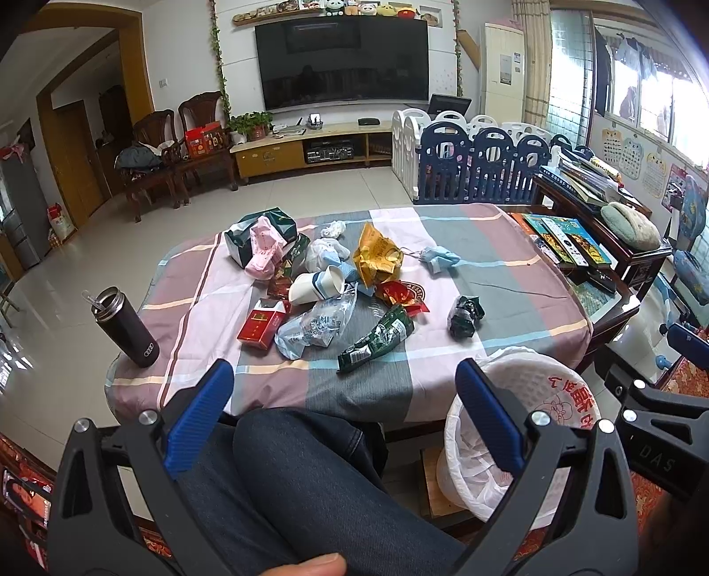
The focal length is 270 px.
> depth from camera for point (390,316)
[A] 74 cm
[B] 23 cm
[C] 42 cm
[C] 42 cm
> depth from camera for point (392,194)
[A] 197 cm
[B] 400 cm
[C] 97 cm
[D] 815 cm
[A] 197 cm
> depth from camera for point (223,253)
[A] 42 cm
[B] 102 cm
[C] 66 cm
[C] 66 cm
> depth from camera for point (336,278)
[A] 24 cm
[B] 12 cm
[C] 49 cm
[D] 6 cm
[C] 49 cm
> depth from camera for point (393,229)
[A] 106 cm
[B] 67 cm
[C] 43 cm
[B] 67 cm
